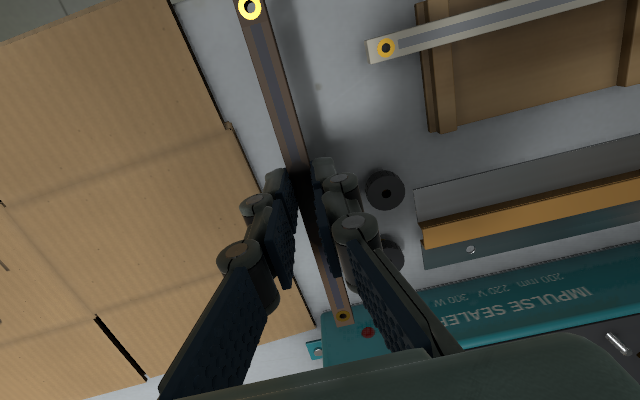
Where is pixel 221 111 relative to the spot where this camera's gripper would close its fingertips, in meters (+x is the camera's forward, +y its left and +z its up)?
(0.049, 0.058, 0.058)

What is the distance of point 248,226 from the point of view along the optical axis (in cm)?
14.6

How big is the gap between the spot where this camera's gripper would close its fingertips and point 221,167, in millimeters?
86

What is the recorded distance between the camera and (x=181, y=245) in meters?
0.25

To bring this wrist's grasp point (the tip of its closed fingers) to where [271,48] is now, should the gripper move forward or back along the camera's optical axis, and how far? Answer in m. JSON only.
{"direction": "back", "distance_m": 0.018}

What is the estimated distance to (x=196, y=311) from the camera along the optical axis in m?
0.28

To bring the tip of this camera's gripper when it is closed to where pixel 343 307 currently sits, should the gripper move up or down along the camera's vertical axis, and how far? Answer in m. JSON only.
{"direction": "down", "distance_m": 0.074}

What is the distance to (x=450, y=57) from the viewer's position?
0.652 feet

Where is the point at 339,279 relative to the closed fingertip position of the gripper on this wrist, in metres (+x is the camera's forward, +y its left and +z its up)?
(0.042, -0.021, -0.053)

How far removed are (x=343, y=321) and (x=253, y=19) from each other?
19.0 cm

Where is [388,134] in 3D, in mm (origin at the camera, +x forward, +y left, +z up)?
(231, -48, 46)

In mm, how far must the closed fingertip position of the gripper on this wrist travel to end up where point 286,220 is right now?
25

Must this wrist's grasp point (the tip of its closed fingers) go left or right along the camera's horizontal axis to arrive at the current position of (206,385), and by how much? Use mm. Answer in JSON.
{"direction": "left", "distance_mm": 20}

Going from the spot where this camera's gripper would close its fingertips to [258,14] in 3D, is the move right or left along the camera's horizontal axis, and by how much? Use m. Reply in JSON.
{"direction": "left", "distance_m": 0.019}

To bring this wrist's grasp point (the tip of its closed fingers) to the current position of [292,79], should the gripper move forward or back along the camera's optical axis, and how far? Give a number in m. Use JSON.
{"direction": "forward", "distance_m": 0.042}

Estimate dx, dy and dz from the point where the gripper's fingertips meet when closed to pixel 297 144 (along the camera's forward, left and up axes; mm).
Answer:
(2, 4, 28)

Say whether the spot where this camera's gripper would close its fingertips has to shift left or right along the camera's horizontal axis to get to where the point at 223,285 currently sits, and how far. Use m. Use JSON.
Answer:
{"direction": "left", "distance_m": 0.021}

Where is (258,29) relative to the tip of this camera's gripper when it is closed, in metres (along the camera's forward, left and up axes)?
(-0.022, 0.020, 0.076)
